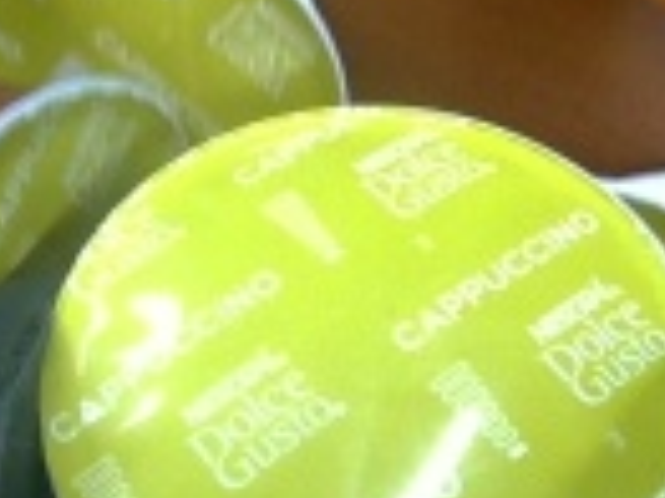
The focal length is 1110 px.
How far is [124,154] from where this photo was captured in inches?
4.42

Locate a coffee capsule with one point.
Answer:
(378, 403)

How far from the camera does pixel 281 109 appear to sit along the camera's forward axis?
0.125 meters

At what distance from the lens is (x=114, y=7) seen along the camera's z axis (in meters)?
0.117

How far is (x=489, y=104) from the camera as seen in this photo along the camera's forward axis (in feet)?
0.483
